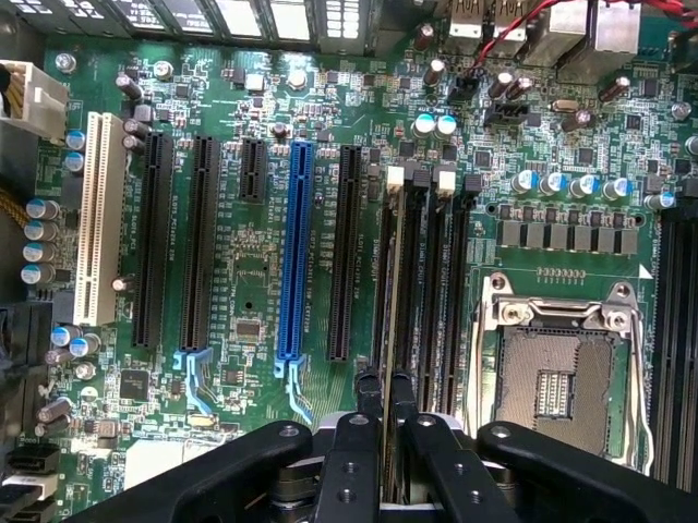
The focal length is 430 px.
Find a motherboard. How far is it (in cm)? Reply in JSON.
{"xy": [241, 317], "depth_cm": 18.6}
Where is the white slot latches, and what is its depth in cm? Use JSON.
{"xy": [445, 174], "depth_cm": 17.0}
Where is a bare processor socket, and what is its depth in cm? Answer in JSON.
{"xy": [561, 381], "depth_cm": 18.6}
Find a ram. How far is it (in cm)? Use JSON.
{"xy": [389, 294], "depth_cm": 18.5}
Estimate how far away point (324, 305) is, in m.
0.187
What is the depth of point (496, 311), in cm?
18.5
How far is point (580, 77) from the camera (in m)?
0.184
